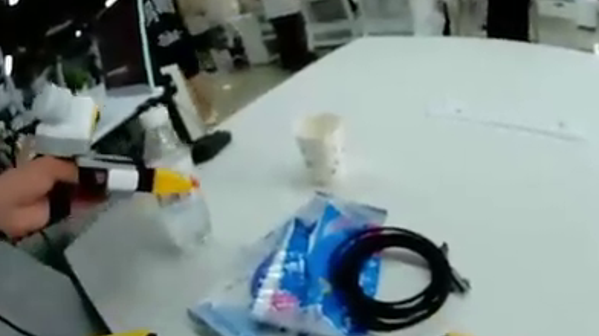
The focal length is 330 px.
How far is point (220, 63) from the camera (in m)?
4.169
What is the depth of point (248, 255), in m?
0.371
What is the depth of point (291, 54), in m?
3.213
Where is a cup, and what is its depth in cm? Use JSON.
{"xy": [318, 130], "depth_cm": 43.7}
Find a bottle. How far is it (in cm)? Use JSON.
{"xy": [185, 217], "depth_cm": 36.4}
